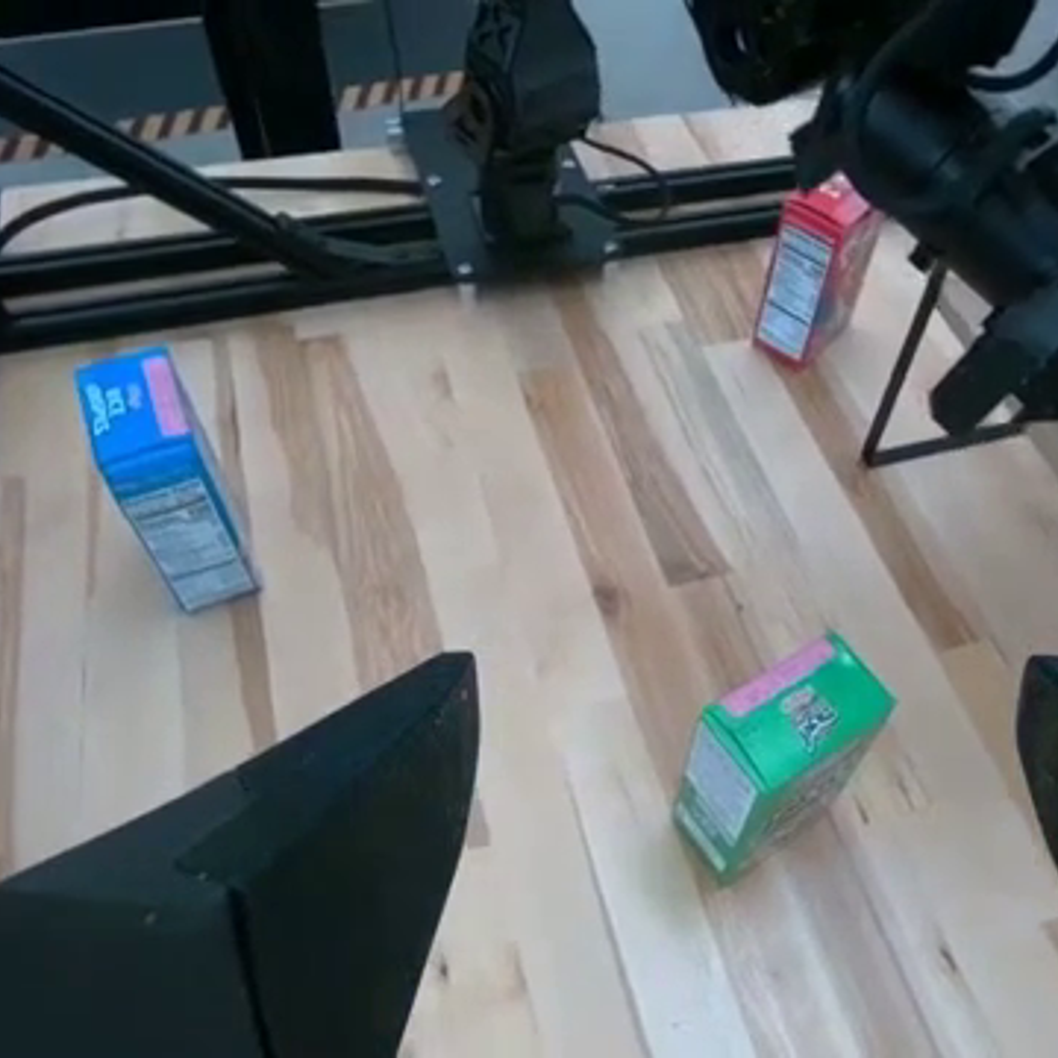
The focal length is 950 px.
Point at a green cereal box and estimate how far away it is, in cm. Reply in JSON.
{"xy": [783, 736], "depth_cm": 37.3}
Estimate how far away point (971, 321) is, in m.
0.71
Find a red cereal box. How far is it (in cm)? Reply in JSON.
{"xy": [827, 221], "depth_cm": 58.1}
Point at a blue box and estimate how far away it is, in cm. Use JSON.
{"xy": [157, 459], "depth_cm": 43.0}
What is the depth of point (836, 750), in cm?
37.8
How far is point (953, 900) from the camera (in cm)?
46.3
